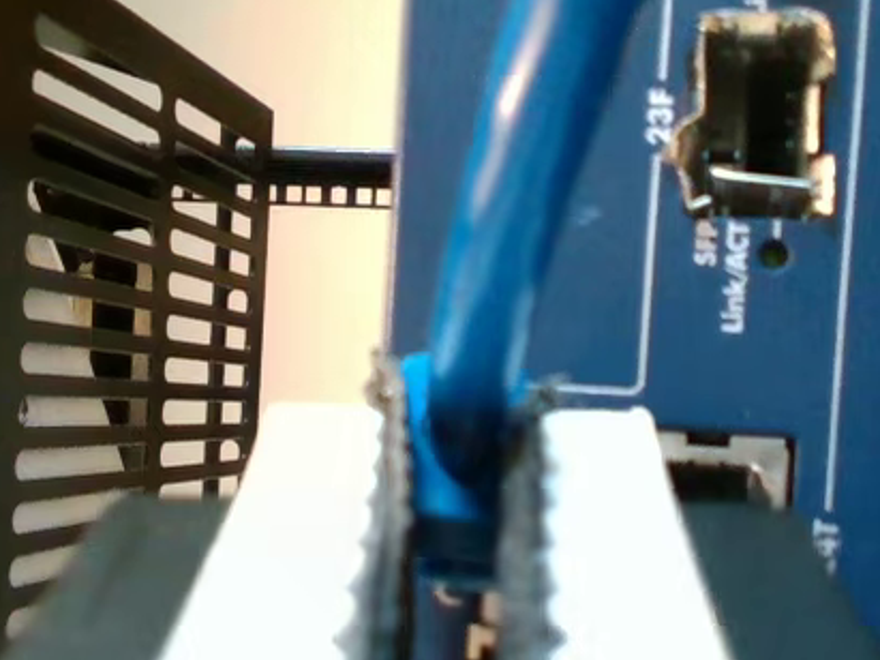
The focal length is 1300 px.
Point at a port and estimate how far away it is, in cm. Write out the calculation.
Location: (752, 159)
Opposite edges: (751, 11), (751, 215)
Size in pixels = 215 - 11 = 204 px
Physical size ~ 1.6 cm
Depth = focal length * physical size / size in pixels = 1300 * 1.6 / 204 = 10.2 cm
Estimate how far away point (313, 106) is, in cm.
91.3
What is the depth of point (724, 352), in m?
0.107
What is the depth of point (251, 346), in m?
0.547
